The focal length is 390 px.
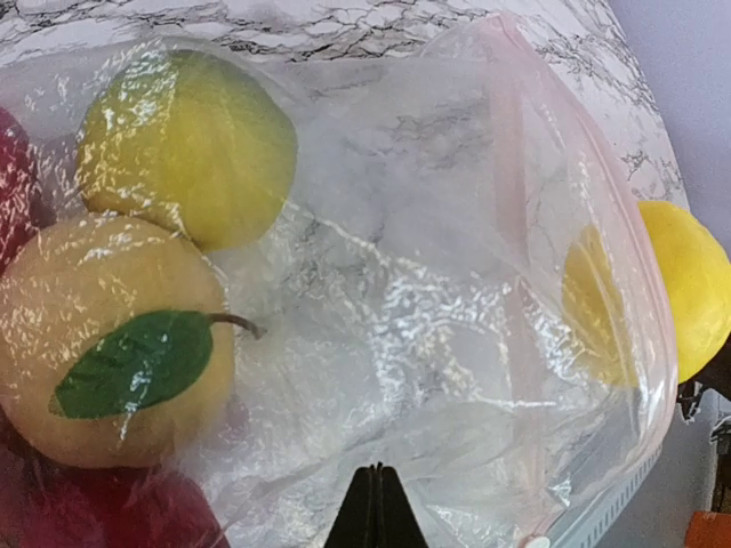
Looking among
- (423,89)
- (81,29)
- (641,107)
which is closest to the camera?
(81,29)

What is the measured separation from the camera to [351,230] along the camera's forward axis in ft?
0.592

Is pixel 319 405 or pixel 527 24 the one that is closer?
pixel 319 405

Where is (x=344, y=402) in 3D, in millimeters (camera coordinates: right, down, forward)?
(-13, 55, 170)

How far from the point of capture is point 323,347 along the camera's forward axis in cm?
16.8

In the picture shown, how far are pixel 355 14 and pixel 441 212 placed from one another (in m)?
0.135

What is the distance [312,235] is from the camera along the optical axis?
0.561 feet

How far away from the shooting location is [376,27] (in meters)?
0.202

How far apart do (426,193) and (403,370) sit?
3.67 inches

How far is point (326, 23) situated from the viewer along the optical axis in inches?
7.33

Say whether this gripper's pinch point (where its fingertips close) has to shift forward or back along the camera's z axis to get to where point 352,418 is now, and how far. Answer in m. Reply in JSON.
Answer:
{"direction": "forward", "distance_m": 0.078}

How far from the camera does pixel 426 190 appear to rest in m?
0.202

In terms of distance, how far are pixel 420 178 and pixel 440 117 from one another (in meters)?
0.046

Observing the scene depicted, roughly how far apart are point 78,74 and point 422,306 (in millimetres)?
204

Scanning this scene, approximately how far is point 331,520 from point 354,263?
4.86 inches

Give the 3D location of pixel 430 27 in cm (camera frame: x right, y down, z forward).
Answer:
(3.9, -17.4, 22.4)

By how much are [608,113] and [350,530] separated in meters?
0.445

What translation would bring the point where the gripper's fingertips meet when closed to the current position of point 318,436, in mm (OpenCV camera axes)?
(-25, 16, 68)

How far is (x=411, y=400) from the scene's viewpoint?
0.613 feet

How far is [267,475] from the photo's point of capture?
148mm

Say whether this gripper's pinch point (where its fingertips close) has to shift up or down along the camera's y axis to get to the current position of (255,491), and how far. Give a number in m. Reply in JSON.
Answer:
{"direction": "down", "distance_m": 0.037}

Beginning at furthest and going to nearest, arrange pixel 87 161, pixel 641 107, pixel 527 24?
pixel 641 107 → pixel 527 24 → pixel 87 161

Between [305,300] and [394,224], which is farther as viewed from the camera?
[394,224]

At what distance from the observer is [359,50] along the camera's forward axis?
194mm

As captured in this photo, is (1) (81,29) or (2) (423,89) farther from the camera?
(2) (423,89)

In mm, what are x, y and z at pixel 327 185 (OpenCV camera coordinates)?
(-21, -45, 177)

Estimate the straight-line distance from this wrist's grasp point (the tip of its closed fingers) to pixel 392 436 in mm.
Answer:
91
